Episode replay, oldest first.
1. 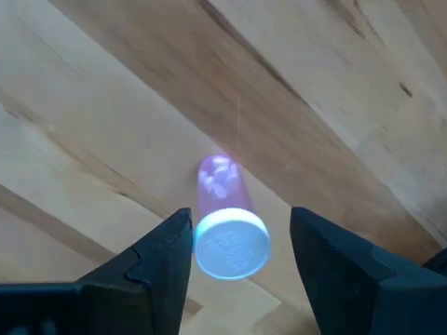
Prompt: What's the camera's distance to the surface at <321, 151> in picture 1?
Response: Approximately 16.2 centimetres

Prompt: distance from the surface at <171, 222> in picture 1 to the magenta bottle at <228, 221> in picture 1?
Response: Approximately 1.8 centimetres

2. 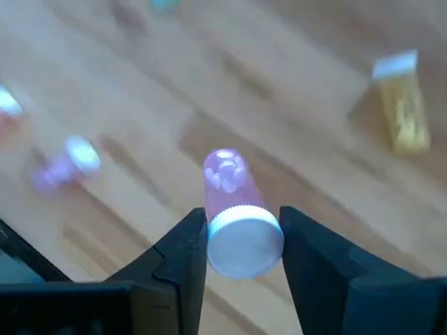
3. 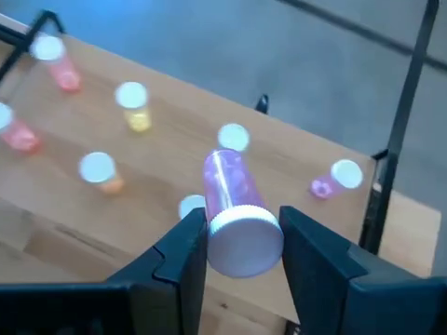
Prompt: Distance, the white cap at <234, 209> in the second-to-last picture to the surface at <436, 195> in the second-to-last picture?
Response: Approximately 21.2 centimetres

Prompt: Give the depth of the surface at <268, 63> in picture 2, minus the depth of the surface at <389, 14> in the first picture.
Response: 10.6 centimetres

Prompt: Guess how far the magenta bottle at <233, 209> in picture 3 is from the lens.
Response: Approximately 9.4 centimetres

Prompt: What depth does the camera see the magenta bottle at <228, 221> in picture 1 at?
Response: Approximately 9.7 centimetres

